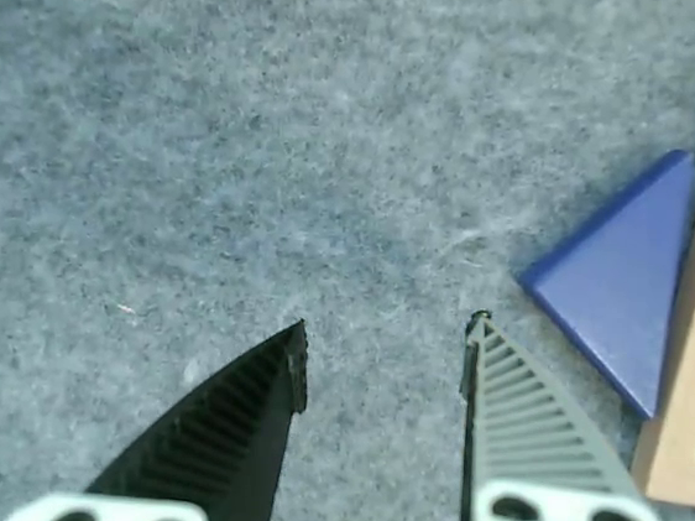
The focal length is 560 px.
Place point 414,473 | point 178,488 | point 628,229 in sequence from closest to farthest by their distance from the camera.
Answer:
point 178,488, point 628,229, point 414,473

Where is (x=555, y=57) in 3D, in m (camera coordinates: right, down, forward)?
(0.048, -0.047, 0.132)

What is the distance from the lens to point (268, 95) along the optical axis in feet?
0.440

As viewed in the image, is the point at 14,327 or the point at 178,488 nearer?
the point at 178,488

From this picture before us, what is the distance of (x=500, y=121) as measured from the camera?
5.29 inches

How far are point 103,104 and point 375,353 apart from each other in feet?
0.301

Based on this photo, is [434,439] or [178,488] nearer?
[178,488]

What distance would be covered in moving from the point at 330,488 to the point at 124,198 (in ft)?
0.308

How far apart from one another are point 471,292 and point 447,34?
6.2 centimetres

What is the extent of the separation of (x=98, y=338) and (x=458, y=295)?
0.094 m

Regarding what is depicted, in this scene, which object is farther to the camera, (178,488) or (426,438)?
(426,438)

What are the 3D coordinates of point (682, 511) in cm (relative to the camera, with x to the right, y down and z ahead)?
(8.9, 6.7, 15.1)

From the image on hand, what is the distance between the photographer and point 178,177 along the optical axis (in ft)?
0.452

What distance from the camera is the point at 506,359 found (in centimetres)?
10.9

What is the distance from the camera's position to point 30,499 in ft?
0.507

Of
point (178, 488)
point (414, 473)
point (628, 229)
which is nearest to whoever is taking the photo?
point (178, 488)

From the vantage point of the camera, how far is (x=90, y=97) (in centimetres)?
13.5

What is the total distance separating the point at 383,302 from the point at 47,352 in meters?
0.090

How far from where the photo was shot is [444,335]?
14.4 centimetres

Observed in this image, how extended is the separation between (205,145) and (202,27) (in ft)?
0.089

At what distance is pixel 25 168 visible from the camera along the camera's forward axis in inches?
5.45

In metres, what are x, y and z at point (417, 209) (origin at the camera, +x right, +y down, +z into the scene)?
(0.017, -0.013, 0.138)

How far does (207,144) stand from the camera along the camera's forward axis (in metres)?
0.136
